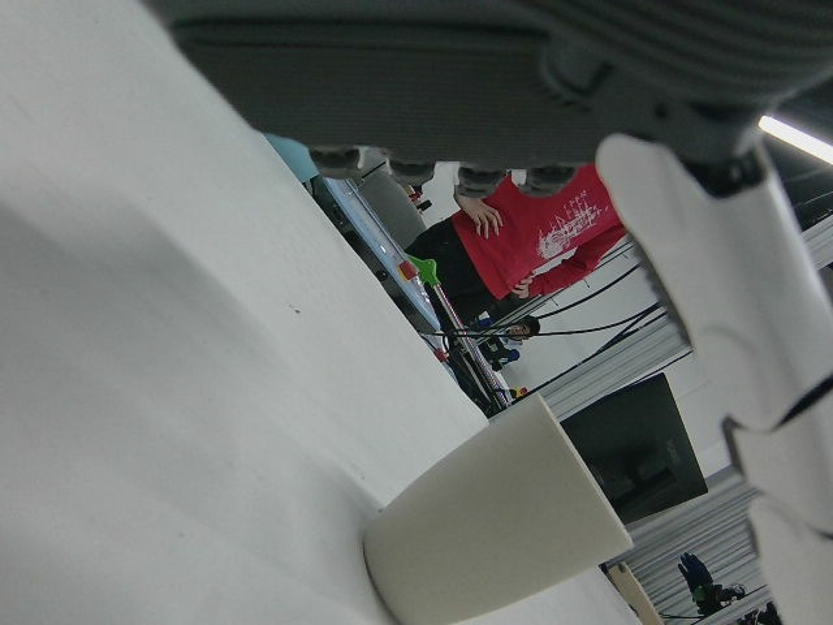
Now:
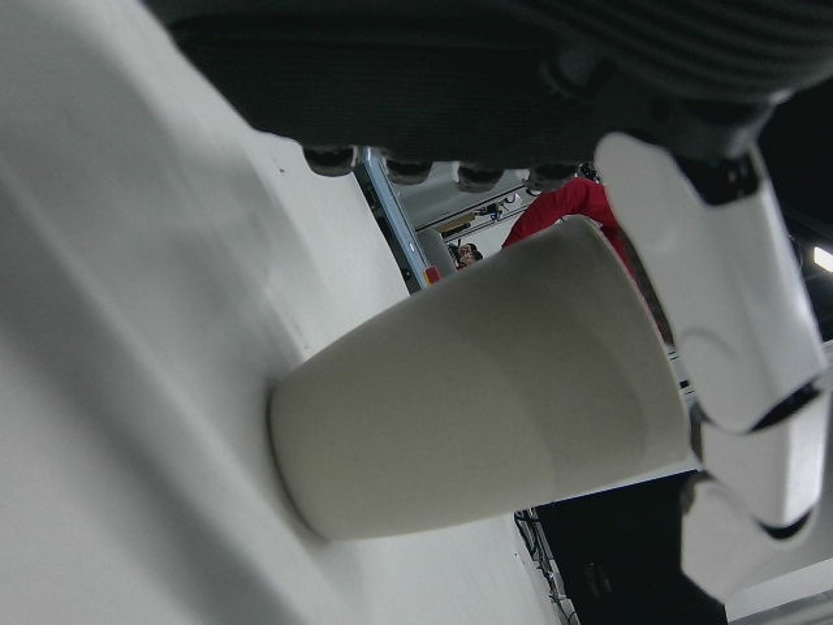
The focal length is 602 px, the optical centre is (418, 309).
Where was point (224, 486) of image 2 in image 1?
out of view
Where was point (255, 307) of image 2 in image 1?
[332, 480]
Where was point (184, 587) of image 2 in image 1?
out of view
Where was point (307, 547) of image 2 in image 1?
out of view
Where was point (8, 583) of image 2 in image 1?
out of view
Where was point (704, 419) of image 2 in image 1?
on the gripper
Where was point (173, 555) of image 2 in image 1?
out of view
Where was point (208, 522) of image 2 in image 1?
out of view
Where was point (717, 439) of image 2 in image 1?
on the gripper
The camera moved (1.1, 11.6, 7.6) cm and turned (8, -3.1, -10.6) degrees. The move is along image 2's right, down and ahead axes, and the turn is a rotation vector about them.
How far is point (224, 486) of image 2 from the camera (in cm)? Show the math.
In image 1: out of view, so can't triangulate
Estimated depth ≈ 14.0 cm
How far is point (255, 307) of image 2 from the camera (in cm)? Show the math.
In image 1: (332, 480)
Lens distortion: small
With the camera's turn undone = (332, 480) rotated by (-8, 3.1, 10.6) degrees = (322, 556)
Parallax in y = 556 − 307 = 249 px
Pixels from centre = 556 − 309 = 247 px
Depth = (focal length × move down − pixels from centre × move ahead) / parallax = (602 × 11.6 − 247 × 7.6) / 249 = (6983.2 − 1877.2) / 249 = 5106 / 249 = 20.5 cm
